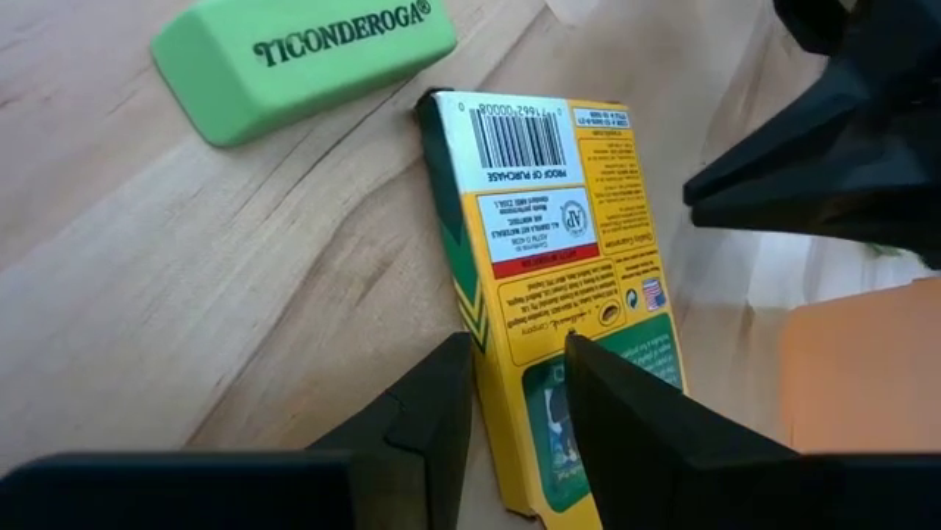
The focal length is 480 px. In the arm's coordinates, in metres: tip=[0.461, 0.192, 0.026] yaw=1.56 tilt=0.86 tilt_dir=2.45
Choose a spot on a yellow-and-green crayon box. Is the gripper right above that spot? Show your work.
Yellow-and-green crayon box: at (552, 206)
Where the gripper would land: (518, 352)
Error right in the image ≈ 0.007 m
Error up in the image ≈ 0.035 m
Image right, in the arm's axes = (cos(yaw), sin(yaw)) = (cos(1.56), sin(1.56)) = (0.011, 1.000)
Image up, in the arm's axes = (-sin(yaw), cos(yaw)) = (-1.000, 0.011)
Move = error right * image right + error up * image up = 0.007 * (0.011, 1.000) + 0.035 * (-1.000, 0.011) = (-0.035, 0.007) m
Goal = tip + move = (0.461, 0.192) + (-0.035, 0.007) = (0.426, 0.199) m
Distance to move = sqrt((-0.035)^2 + 0.007^2) = 0.036 m
Lined up (within 0.02 m)? 0.036 >= 0.02, so no
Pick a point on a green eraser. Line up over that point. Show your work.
Green eraser: at (302, 59)
Where the gripper would land: (518, 352)
Error right in the image ≈ -0.057 m
Error up in the image ≈ 0.047 m
Image right, in the arm's axes = (cos(yaw), sin(yaw)) = (cos(1.56), sin(1.56)) = (0.011, 1.000)
Image up, in the arm's axes = (-sin(yaw), cos(yaw)) = (-1.000, 0.011)
Move = error right * image right + error up * image up = -0.057 * (0.011, 1.000) + 0.047 * (-1.000, 0.011) = (-0.048, -0.056) m
Goal = tip + move = (0.461, 0.192) + (-0.048, -0.056) = (0.413, 0.136) m
Distance to move = sqrt((-0.048)^2 + (-0.056)^2) = 0.074 m
Lined up to begin with (within 0.02 m)? 0.074 >= 0.02, so no
